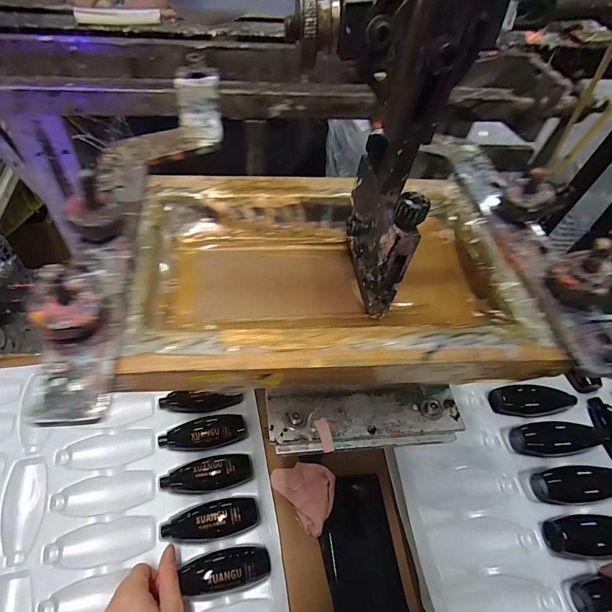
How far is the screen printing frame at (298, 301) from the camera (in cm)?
23.5
